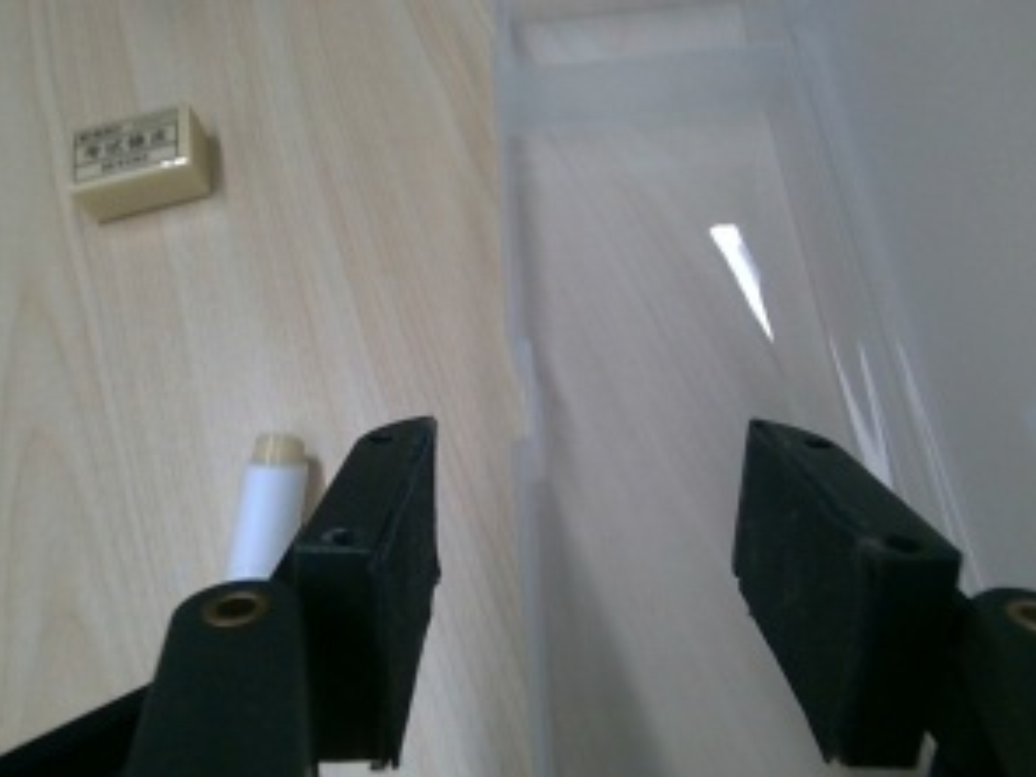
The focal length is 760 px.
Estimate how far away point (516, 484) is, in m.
0.159
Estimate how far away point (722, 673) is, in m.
0.141
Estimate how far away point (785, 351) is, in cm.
16.7
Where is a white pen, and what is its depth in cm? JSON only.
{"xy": [267, 509], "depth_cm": 15.0}
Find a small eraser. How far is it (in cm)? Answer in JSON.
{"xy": [138, 162], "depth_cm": 18.9}
